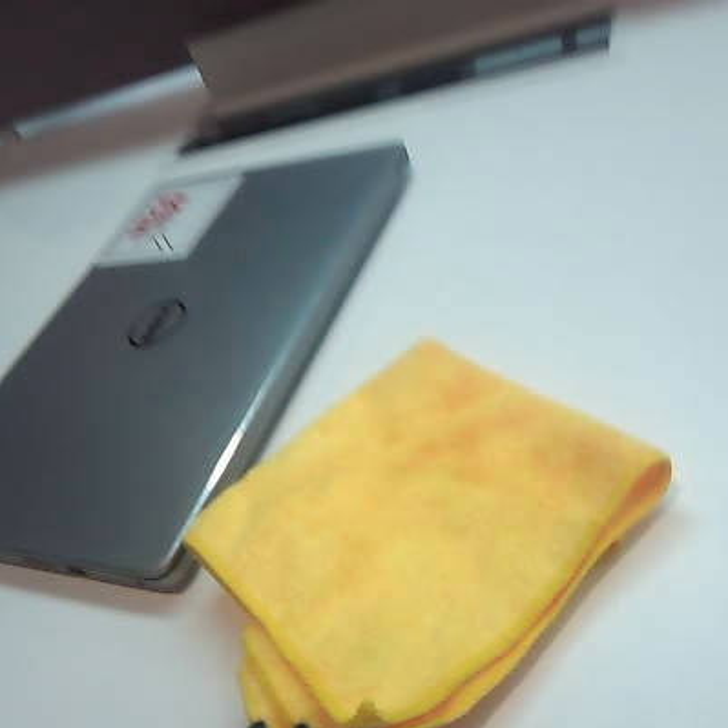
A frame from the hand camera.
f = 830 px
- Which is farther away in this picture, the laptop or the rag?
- The laptop
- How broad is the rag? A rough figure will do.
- 17 cm
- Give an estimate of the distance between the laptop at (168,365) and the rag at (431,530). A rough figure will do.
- 22 cm
